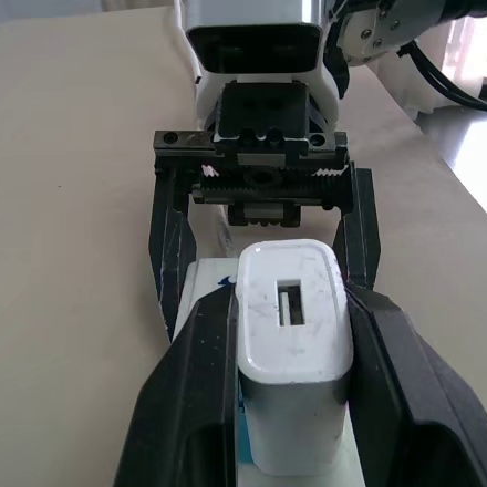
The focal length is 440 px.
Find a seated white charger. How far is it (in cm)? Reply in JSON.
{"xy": [293, 342], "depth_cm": 8.3}
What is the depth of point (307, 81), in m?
0.153
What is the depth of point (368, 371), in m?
0.075
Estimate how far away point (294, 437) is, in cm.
9.1
